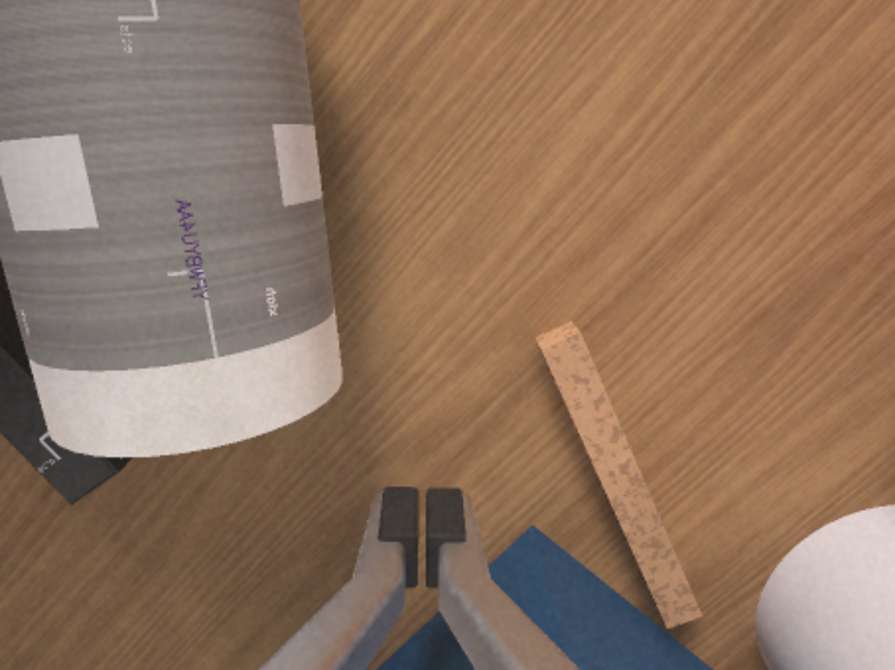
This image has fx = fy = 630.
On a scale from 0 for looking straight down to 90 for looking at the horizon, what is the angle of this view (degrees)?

Approx. 17°

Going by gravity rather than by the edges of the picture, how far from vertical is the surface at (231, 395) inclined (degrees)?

Approx. 60°

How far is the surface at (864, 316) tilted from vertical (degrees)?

Approx. 90°

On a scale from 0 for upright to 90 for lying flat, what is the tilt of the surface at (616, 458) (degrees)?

Approx. 90°

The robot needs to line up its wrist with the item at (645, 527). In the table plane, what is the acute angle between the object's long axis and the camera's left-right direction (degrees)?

Approx. 65°

